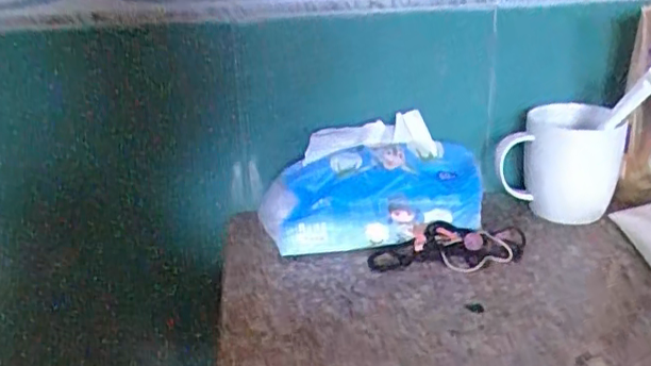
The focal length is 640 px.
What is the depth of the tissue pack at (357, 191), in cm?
59.2
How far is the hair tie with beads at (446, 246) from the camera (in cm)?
56.8
